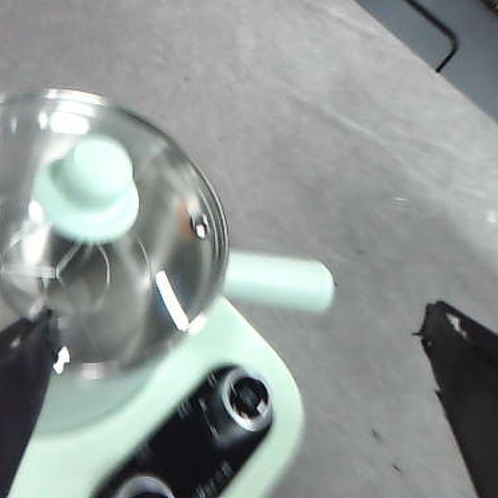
How far left or right should I steer the arm to line up with the knob seen at (239, 405) (m)?
I'd say 0.003 meters left.
Find: distance between gripper tips and the lid seen at (47, 200). Use m.
roughly 0.180 meters
Need the vertical delta between the gripper's pointing axis and the knob seen at (239, 405) in gripper coordinates. Use m.
Target offset 0.175 meters down.
